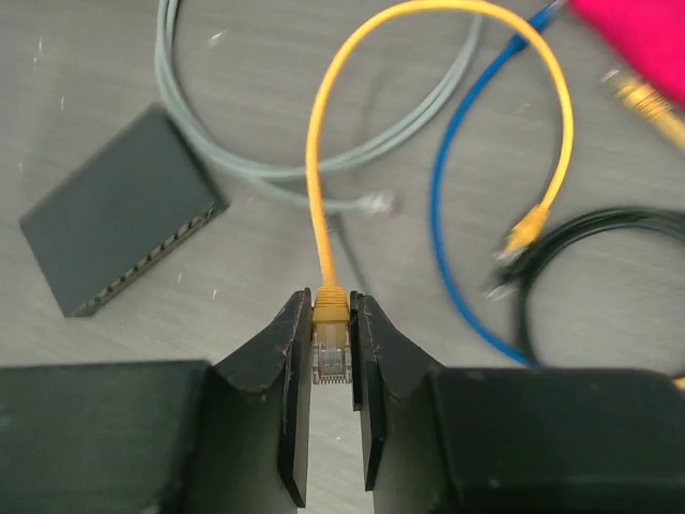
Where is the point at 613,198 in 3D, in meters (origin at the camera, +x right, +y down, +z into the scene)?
(0.174, -0.037, 0.268)

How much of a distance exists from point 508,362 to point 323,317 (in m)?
0.181

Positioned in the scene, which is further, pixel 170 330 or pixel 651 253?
pixel 170 330

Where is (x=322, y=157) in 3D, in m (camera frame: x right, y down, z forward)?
(-0.016, -0.074, 0.316)

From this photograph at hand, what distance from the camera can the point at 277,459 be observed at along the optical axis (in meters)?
0.065

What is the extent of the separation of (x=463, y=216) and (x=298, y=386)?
9.04 inches

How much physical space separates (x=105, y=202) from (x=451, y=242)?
0.267 meters

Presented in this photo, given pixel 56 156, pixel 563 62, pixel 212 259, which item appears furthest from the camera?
pixel 56 156

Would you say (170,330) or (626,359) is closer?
(626,359)

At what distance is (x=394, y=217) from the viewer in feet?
0.983

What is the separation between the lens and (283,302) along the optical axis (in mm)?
313

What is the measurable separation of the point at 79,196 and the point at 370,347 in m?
0.332

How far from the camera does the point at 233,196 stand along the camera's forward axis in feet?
1.084

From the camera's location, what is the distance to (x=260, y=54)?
1.105ft

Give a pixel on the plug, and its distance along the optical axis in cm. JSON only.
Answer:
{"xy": [332, 359], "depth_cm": 13.4}

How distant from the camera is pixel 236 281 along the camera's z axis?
12.75 inches

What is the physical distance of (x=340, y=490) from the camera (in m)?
0.291

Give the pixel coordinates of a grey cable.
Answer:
[353,161]

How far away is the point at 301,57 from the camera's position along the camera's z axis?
0.328 meters
